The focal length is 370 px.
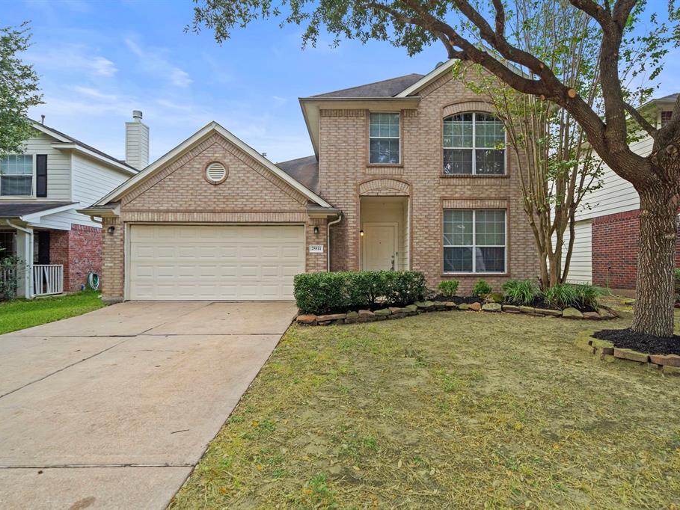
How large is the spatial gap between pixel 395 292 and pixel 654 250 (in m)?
4.62

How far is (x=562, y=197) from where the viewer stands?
8111mm

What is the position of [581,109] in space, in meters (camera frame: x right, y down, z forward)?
(3.31, -1.99, 4.86)

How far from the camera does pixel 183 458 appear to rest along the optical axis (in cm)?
258

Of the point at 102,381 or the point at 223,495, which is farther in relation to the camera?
the point at 102,381

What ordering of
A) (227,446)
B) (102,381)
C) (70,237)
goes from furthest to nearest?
(70,237), (102,381), (227,446)

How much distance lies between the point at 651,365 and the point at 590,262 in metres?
10.4

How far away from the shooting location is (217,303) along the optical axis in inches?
395

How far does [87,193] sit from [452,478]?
1664cm

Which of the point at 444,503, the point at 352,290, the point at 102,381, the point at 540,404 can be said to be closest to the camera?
the point at 444,503

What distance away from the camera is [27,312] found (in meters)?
9.38

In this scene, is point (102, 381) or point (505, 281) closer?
point (102, 381)

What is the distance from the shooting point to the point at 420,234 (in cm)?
1042

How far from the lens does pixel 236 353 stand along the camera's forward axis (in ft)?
17.1

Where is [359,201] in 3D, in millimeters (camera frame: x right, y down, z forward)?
(583, -1559, 10648)

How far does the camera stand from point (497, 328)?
21.6 ft

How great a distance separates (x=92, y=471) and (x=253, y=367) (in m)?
2.15

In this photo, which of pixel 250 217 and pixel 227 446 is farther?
pixel 250 217

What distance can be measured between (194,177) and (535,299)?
9401 millimetres

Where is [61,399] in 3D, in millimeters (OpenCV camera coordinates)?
(-2719, 1419, 3719)

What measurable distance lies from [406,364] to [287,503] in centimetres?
272

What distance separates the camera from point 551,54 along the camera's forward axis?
7.52 metres

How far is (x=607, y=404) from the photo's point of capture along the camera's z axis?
3.24 m
